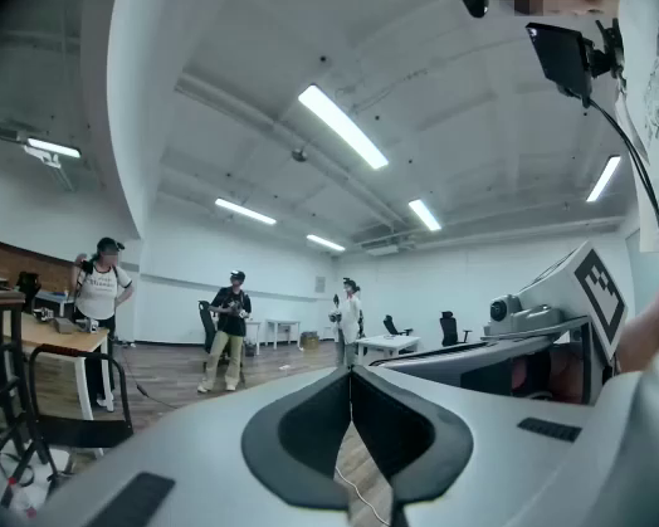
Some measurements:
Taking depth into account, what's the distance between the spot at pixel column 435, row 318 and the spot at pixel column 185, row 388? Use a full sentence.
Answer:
The distance of the spot at pixel column 435, row 318 from the spot at pixel column 185, row 388 is about 4.98m.
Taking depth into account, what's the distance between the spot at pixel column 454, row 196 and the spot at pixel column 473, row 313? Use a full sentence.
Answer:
The distance of the spot at pixel column 454, row 196 from the spot at pixel column 473, row 313 is about 2.67m.
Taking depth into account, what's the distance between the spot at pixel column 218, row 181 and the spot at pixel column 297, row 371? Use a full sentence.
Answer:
The distance of the spot at pixel column 218, row 181 from the spot at pixel column 297, row 371 is about 3.81m.
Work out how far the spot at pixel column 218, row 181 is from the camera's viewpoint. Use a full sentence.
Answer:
The depth of the spot at pixel column 218, row 181 is 3.28m.
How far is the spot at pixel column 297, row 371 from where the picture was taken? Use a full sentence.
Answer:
The camera is separated from the spot at pixel column 297, row 371 by 3.08m.
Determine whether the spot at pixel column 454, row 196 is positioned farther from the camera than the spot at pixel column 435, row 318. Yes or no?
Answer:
No
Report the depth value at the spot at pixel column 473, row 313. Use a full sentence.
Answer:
From where the picture was taken, the spot at pixel column 473, row 313 is about 3.53m away.
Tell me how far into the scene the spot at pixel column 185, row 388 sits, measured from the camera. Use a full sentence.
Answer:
The range from the camera to the spot at pixel column 185, row 388 is 1.83m.
